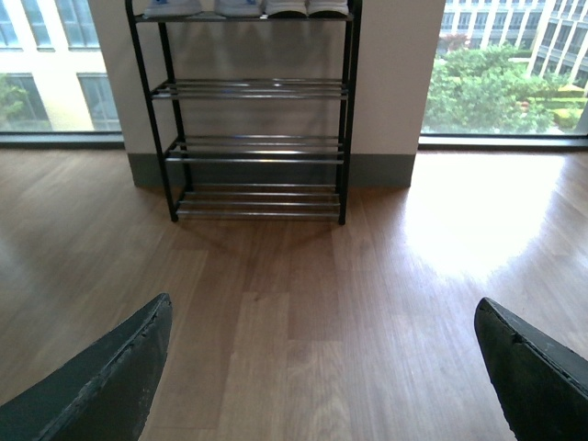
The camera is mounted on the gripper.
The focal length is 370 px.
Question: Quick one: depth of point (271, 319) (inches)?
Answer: I'd say 31.9 inches.

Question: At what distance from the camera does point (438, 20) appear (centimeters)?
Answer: Somewhere near 101.1 centimeters.

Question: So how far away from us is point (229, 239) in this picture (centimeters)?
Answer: About 107.7 centimeters.

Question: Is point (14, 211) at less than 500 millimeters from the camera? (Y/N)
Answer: N

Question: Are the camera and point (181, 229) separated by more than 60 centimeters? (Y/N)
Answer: Y

